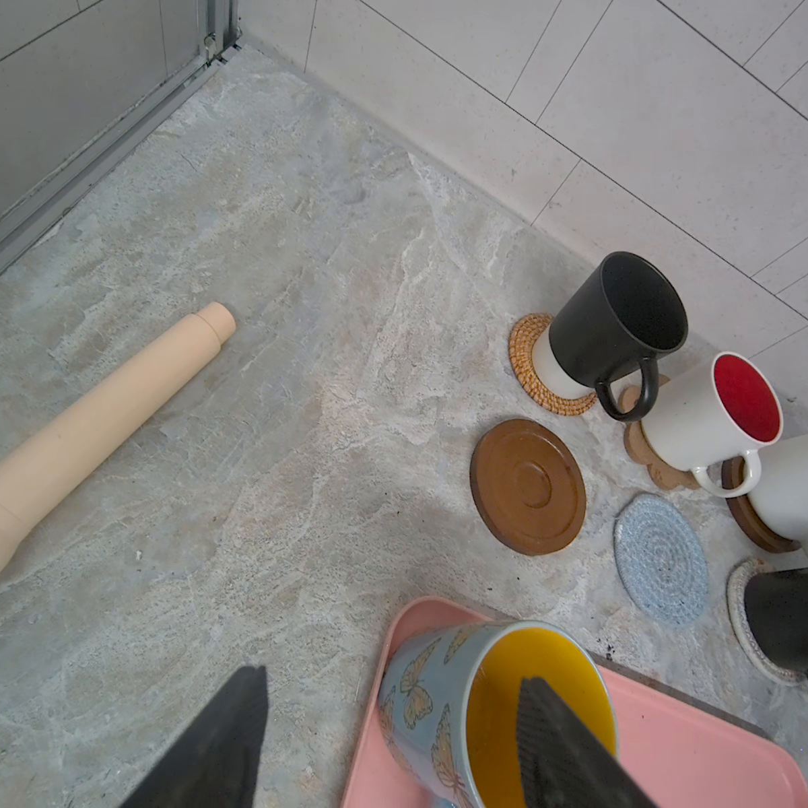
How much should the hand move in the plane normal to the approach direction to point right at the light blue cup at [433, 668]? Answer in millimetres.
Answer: Move 24 millimetres right and 120 millimetres down.
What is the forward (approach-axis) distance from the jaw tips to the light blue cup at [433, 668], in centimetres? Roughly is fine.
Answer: 10 centimetres along the approach axis.
